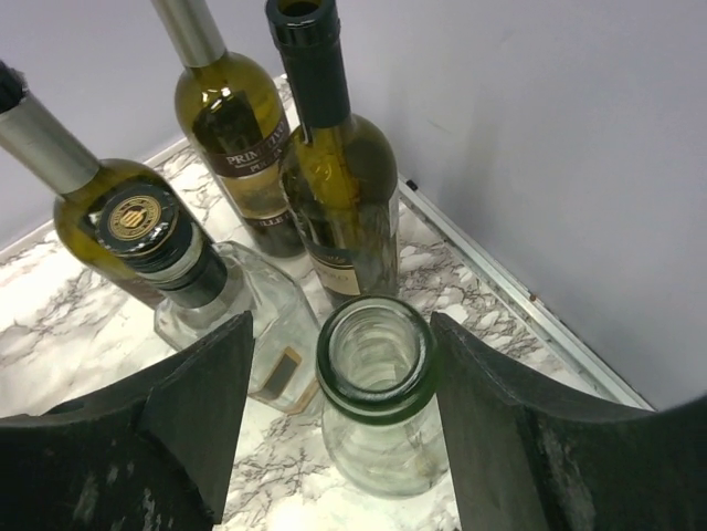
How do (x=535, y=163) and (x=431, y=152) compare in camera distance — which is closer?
(x=535, y=163)

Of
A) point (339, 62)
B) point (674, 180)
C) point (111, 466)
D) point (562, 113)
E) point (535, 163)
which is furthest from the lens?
point (535, 163)

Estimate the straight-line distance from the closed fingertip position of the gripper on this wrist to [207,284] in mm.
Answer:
68

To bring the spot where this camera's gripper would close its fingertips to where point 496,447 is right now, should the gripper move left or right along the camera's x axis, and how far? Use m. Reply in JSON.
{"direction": "right", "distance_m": 0.031}

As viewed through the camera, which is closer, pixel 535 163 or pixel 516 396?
pixel 516 396

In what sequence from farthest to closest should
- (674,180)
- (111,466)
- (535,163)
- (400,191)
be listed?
1. (400,191)
2. (535,163)
3. (674,180)
4. (111,466)

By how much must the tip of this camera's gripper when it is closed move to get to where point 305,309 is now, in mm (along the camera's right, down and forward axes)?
(-23, 4, 97)

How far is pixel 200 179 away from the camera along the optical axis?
51.5cm

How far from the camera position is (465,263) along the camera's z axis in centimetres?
43.7

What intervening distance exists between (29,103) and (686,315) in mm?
414

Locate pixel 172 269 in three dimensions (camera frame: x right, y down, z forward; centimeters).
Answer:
(-6.9, 0.0, 16.2)

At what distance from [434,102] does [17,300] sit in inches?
19.13

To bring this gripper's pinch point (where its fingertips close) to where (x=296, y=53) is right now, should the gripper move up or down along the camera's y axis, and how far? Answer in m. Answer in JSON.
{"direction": "up", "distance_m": 0.108}

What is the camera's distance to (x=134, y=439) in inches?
2.84

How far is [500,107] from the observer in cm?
33.2

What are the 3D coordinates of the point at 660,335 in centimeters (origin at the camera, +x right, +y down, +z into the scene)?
(24.1, 5.3, 34.1)

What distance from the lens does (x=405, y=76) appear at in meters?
0.411

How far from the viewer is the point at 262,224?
0.386 meters

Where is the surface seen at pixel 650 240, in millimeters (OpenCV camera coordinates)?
(200, -19, 293)

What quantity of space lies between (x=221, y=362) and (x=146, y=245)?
0.190 feet

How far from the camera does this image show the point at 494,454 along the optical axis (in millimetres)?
78

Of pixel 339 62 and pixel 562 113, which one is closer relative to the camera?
pixel 339 62

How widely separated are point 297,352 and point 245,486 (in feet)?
0.594

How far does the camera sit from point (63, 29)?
39.9 cm

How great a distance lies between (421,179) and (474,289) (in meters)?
0.159

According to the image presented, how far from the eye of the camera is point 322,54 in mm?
180

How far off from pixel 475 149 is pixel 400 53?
113 millimetres
